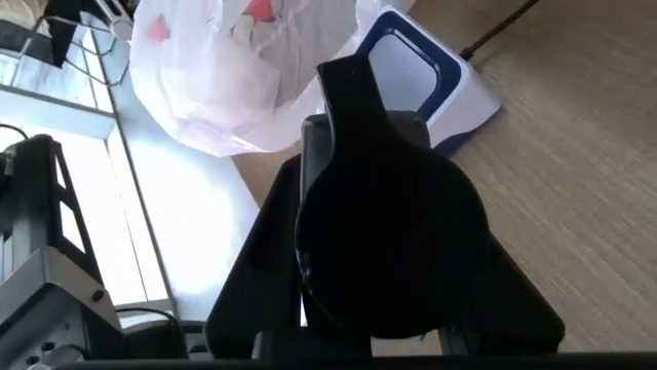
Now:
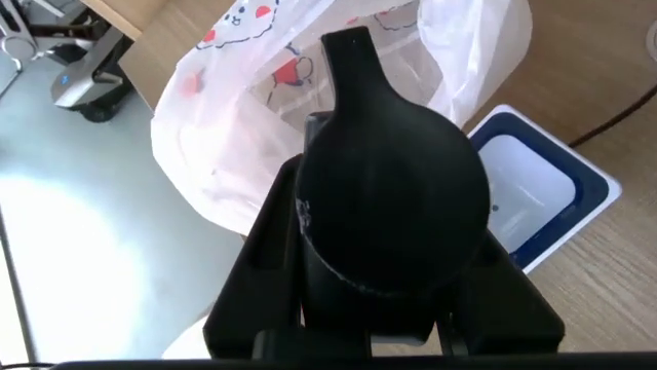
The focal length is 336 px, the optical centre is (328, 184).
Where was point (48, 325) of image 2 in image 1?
[176, 255]
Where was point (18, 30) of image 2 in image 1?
[120, 15]
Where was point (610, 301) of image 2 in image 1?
[510, 192]
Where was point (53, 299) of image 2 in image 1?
[177, 236]
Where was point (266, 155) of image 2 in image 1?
[244, 91]
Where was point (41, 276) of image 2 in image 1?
[167, 219]
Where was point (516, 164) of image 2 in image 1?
[397, 61]
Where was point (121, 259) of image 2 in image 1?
[218, 204]
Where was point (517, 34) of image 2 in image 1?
out of view
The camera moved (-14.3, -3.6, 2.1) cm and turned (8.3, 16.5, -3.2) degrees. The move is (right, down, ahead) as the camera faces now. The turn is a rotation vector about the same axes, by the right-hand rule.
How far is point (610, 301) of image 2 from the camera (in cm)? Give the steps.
In image 1: (510, 192)
Lens distortion: small
Corrected for the turn = (510, 192) rotated by (-8.3, -16.5, 3.2) degrees = (399, 245)
Shift in x = 399 − 610 = -211 px
Pixels from centre = 399 − 328 = 71 px
Depth = (focal length × move right − pixels from centre × move ahead) ÷ shift = (336 × (-14.3) − 71 × 2.1) ÷ (-211) = (-4804.8 − 149.1) ÷ (-211) = -4953.9 ÷ (-211) = 23.5 cm
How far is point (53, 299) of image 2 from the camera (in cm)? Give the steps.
In image 1: (177, 236)
Lens distortion: small
Corrected for the turn = (177, 236) rotated by (-8.3, -16.5, 3.2) degrees = (25, 290)
Shift in x = 25 − 53 = -28 px
Pixels from centre = 25 − 328 = -303 px
Depth = (focal length × move right − pixels from centre × move ahead) ÷ shift = (336 × (-14.3) − (-303) × 2.1) ÷ (-28) = (-4804.8 − (-636.3)) ÷ (-28) = -4168.5 ÷ (-28) = 148.9 cm
